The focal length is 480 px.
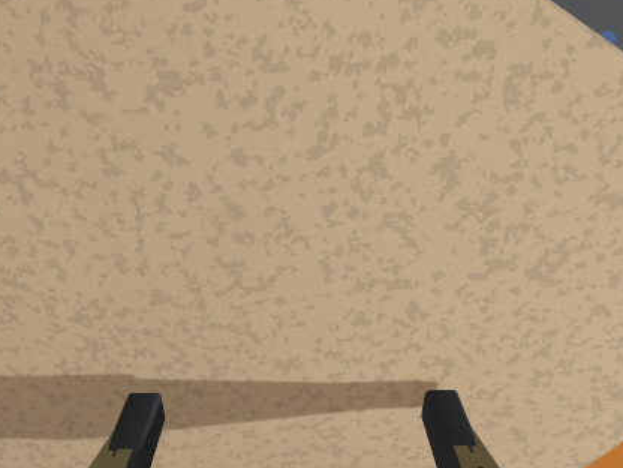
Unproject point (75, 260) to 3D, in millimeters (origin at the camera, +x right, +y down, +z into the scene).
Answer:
(-57, 6, 115)

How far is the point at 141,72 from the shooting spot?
0.302ft

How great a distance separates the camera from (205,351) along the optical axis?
0.425 ft

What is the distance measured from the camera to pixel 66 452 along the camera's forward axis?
0.153 metres

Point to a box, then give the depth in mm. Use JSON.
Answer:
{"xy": [250, 218], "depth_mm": 108}

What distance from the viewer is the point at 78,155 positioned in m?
0.101

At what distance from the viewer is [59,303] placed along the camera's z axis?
0.399 ft

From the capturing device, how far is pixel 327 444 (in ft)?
0.489

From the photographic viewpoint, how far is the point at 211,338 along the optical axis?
12.7cm

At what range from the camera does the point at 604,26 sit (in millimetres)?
143
